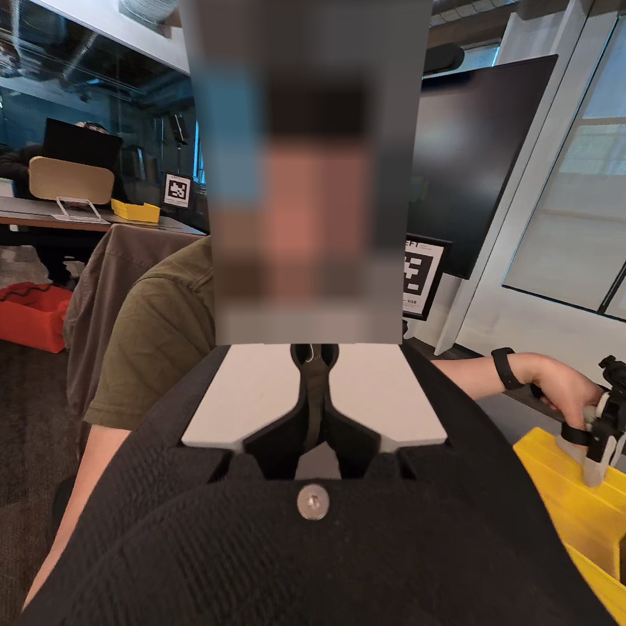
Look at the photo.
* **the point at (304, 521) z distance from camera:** 4.9 cm
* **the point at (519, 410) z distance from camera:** 68.1 cm
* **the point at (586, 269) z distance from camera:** 218.8 cm
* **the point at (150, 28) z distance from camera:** 321.8 cm
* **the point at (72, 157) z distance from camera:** 138.8 cm
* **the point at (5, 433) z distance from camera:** 116.4 cm
